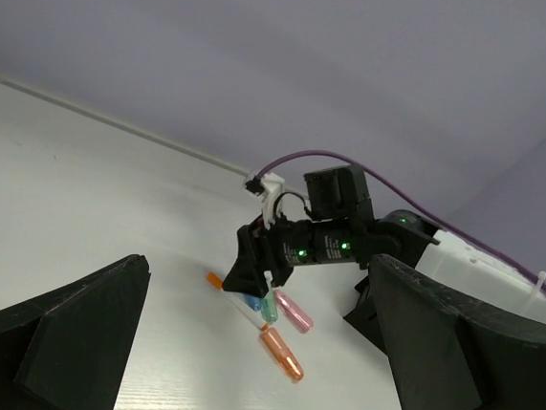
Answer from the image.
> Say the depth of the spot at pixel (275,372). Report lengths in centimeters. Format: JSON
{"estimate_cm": 51.9}
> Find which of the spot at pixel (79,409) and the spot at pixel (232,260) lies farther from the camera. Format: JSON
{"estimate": "spot at pixel (232,260)"}
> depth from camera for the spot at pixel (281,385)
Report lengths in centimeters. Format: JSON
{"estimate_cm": 50.8}
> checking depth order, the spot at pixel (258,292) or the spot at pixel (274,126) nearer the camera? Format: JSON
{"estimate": "spot at pixel (258,292)"}
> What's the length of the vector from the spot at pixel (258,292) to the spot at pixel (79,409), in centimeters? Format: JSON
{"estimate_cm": 41.4}
